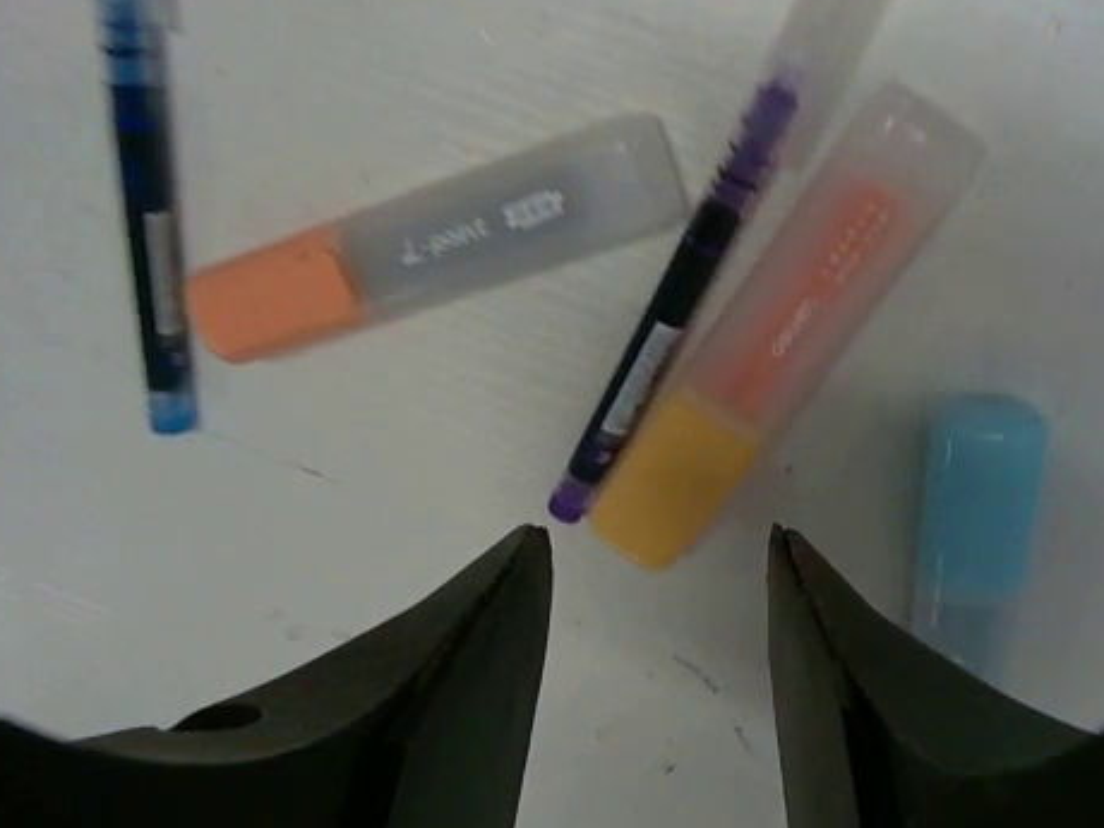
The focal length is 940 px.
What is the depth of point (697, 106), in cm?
18.8
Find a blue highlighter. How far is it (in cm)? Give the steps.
Location: (987, 442)
Edge pixels: (920, 528), (1030, 542)
Apparent span = √((1030 - 920)² + (542 - 528)²) = 111 px
Actual span ≈ 2.3 cm
Depth = focal length · actual span / apparent span = 940 · 2.3 / 111 = 19.5 cm
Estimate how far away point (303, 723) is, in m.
0.073
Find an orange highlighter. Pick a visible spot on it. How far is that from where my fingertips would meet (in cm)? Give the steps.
Where the fingertips would meet: pixel (657, 548), depth ≈ 14.9 cm
Orange highlighter: pixel (901, 164), depth ≈ 18.6 cm
Ahead = object depth - fingertip depth = 18.6 - 14.9 = 3.7 cm
Right of the fingertips ≈ 4.7 cm
Down from the fingertips ≈ -7.2 cm
Straight-line distance = √(ahead² + right² + down²) = √(3.7² + 4.7² + (-7.2)²) = 9.4 cm
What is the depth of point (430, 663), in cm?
9.0
